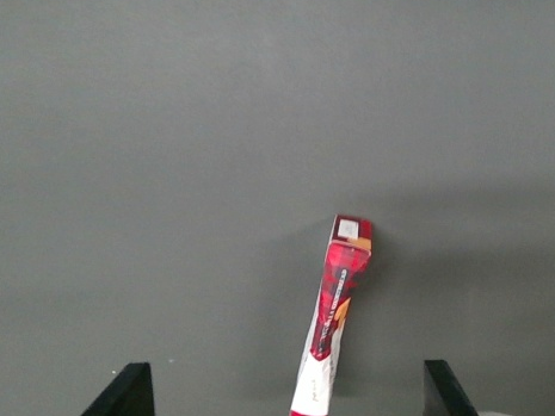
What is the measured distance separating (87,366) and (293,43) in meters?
0.490

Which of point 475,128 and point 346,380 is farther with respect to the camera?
point 346,380

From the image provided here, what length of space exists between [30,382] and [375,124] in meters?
0.571

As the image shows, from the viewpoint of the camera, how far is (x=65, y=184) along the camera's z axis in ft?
1.873

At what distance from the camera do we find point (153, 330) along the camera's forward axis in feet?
1.983

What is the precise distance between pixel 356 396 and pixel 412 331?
0.382 ft

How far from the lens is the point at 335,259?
1.412 ft

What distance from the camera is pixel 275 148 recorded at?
523 millimetres

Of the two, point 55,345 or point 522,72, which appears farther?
point 55,345

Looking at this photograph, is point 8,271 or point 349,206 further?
point 8,271

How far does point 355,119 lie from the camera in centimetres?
50.1

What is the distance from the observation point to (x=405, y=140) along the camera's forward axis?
49.8 cm

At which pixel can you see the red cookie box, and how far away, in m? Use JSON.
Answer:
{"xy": [332, 318], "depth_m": 0.441}

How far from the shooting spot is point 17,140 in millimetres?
566

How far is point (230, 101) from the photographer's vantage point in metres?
0.517

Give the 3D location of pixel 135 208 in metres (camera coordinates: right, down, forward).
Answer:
(-0.167, 0.000, 0.565)

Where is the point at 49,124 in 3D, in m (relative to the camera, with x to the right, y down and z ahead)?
(-0.259, -0.095, 0.555)

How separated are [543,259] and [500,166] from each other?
4.86 inches
